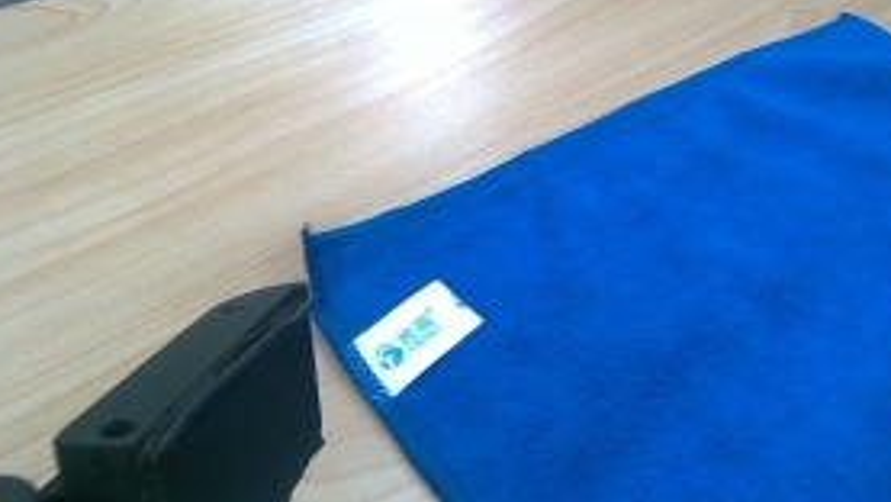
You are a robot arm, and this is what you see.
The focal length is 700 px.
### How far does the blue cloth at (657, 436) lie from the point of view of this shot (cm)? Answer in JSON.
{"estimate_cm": 19.7}

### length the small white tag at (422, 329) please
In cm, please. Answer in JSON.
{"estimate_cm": 3.3}

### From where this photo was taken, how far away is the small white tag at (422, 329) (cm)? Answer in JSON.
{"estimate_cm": 21.0}

